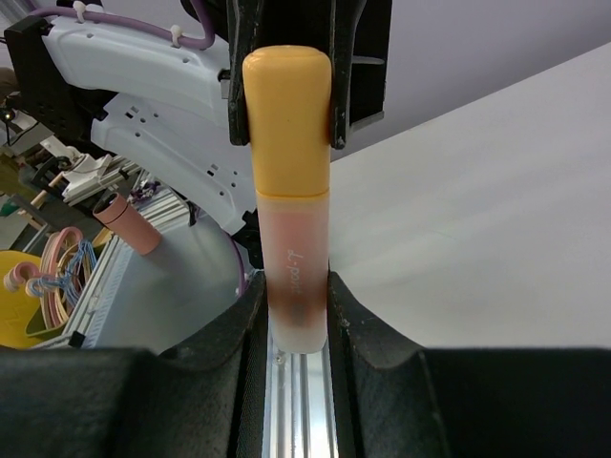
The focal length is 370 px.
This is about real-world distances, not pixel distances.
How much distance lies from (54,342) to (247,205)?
0.561m

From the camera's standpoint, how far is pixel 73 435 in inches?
1.18

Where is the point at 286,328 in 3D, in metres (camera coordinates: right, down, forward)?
(-0.006, 0.037, 0.142)

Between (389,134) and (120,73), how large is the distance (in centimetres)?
54.1

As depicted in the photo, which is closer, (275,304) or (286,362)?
(275,304)

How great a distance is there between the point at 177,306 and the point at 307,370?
302 mm

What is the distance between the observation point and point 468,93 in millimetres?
694

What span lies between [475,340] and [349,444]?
0.354 m

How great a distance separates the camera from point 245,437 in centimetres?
7.9

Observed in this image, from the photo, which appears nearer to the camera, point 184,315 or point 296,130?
point 296,130

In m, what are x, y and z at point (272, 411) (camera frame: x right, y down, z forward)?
(-0.037, 0.213, 0.436)

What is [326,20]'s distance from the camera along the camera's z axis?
111 millimetres

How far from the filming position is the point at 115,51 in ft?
1.013

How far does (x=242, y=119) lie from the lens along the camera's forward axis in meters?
0.105

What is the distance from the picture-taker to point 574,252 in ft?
1.299

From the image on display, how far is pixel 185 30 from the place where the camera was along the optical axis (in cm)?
62.0

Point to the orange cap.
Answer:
[286, 114]

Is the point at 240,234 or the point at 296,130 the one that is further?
the point at 240,234

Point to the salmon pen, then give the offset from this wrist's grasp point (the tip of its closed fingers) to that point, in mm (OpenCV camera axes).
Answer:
(294,267), offset (-1, -8, -21)
